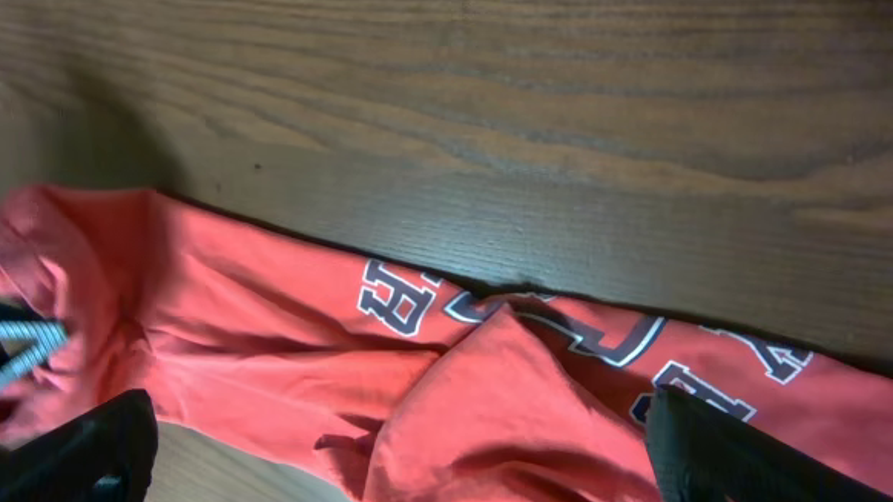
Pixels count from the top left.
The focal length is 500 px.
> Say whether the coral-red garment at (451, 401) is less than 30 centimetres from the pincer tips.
yep
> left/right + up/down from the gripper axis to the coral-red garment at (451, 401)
2.9 centimetres to the right, then 11.9 centimetres down
